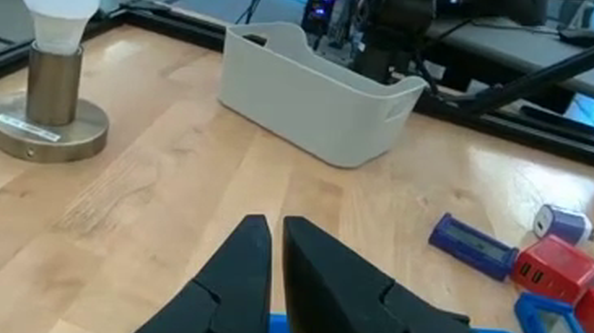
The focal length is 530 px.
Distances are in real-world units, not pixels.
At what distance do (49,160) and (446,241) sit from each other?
1.060 ft

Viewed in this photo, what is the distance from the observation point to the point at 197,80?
0.631 meters

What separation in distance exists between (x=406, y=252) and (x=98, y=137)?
0.264m

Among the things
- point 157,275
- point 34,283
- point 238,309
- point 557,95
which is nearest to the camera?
point 238,309

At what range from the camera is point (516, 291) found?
43.3 cm

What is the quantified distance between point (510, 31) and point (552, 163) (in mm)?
553

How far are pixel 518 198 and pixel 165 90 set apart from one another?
1.315 ft

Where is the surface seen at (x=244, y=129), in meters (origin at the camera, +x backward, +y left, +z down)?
(-0.551, 0.056, -0.039)

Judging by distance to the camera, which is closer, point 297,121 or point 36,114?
point 36,114

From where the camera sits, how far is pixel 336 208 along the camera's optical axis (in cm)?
46.4

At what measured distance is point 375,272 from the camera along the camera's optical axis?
0.082 metres

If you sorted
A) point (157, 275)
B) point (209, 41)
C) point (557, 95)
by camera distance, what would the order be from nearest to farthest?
1. point (157, 275)
2. point (209, 41)
3. point (557, 95)

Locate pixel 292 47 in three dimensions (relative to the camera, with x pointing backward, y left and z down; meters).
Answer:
(-0.663, 0.008, -0.150)

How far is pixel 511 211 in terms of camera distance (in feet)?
1.856

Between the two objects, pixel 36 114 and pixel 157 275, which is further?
pixel 36 114

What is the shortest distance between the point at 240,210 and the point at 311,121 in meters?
0.149

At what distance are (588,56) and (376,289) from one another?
2.685ft

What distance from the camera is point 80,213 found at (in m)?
0.349

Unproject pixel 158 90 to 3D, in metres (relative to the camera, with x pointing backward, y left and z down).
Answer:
(-0.572, 0.155, -0.085)

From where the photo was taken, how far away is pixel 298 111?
1.744 ft

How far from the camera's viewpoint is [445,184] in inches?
22.62

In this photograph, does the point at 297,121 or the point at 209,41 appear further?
the point at 209,41

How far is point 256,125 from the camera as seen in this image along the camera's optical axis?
56.4 centimetres
